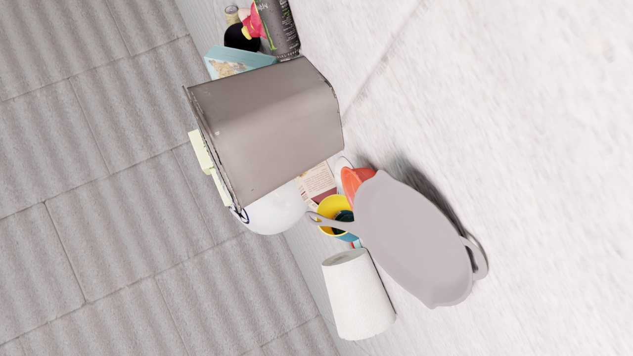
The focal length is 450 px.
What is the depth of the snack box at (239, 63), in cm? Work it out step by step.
Edges: (209, 75), (275, 58)
True span across the view ≈ 15.8 cm
Span in pixels = √((275 - 209)² + (75 - 58)²) = 68 px
Depth = focal length · true span / span in pixels = 450 · 15.8 / 68 = 104.6 cm
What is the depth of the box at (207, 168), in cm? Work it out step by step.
Edges: (191, 130), (227, 207)
True span across the view ≈ 14.9 cm
Span in pixels = √((227 - 191)² + (207 - 130)²) = 85 px
Depth = focal length · true span / span in pixels = 450 · 14.9 / 85 = 78.9 cm
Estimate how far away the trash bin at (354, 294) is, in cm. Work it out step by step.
Edges: (343, 251), (371, 337)
True span across the view ≈ 19.7 cm
Span in pixels = √((371 - 343)² + (337 - 251)²) = 90 px
Depth = focal length · true span / span in pixels = 450 · 19.7 / 90 = 98.5 cm
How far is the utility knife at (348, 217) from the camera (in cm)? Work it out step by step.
Edges: (339, 192), (354, 248)
True span across the view ≈ 12.7 cm
Span in pixels = √((354 - 339)² + (248 - 192)²) = 58 px
Depth = focal length · true span / span in pixels = 450 · 12.7 / 58 = 98.5 cm
